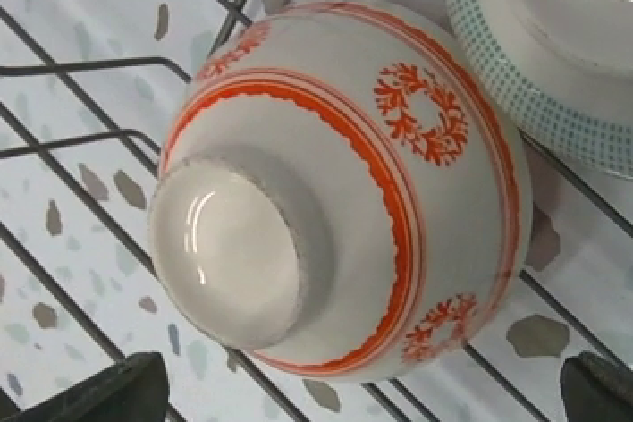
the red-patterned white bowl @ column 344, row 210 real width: 98 mm
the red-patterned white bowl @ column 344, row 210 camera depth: 160 mm
